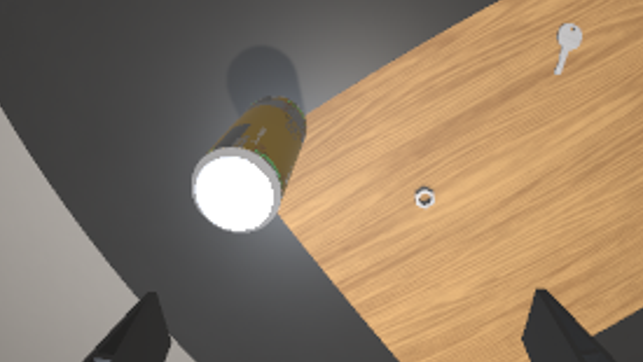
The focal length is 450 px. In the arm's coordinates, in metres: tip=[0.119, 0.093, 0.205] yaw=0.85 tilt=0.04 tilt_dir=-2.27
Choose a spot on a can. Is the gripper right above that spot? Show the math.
Can: at (251, 166)
Spot straight below the gripper: (357, 87)
Offset right in the image ≈ -0.055 m
Offset up in the image ≈ -0.014 m
Image right, in the arm's axes = (cos(yaw), sin(yaw)) = (cos(0.85), sin(0.85)) = (0.660, 0.751)
Image up, in the arm's axes = (-sin(yaw), cos(yaw)) = (-0.751, 0.660)
Move = offset right × image right + offset up × image up = -0.055 × (0.660, 0.751) + (-0.014) × (-0.751, 0.660) = (-0.026, -0.051) m
New position = tip + move = (0.119, 0.093) + (-0.026, -0.051) = (0.093, 0.042) m
Distance to move = √((-0.026)² + (-0.051)²) = 0.057 m
Lined up (within 0.02 m)? 0.057 ≥ 0.02, so no
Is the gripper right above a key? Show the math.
Key: at (567, 43)
Spot straight below the gripper: (357, 87)
Offset right in the image ≈ 0.170 m
Offset up in the image ≈ 0.048 m
Image right, in the arm's axes = (cos(yaw), sin(yaw)) = (cos(0.85), sin(0.85)) = (0.660, 0.751)
Image up, in the arm's axes = (-sin(yaw), cos(yaw)) = (-0.751, 0.660)
Move = offset right × image right + offset up × image up = 0.170 × (0.660, 0.751) + 0.048 × (-0.751, 0.660) = (0.076, 0.159) m
New position = tip + move = (0.119, 0.093) + (0.076, 0.159) = (0.195, 0.252) m
Distance to move = √(0.076² + 0.159²) = 0.176 m
Lined up (within 0.02 m)? 0.176 ≥ 0.02, so no
